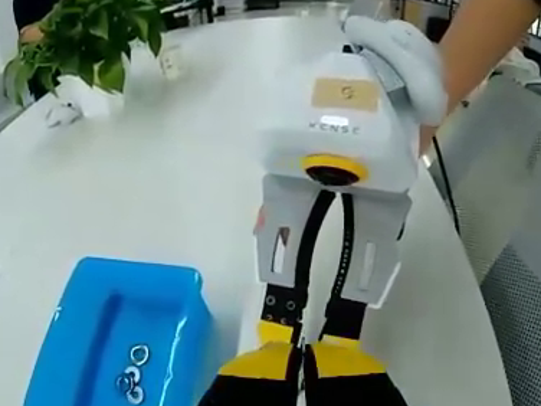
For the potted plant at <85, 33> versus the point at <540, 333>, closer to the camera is the point at <540, 333>.
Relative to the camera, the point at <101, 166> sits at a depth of 43.6 cm.
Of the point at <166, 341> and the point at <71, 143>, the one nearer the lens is the point at <166, 341>.
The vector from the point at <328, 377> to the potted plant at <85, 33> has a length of 61.3 cm.
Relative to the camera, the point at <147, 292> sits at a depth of 24.0 cm.
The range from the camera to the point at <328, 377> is 7.8 cm.
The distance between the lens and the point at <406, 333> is 21.0 cm.
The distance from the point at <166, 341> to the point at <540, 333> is 33.4 cm.
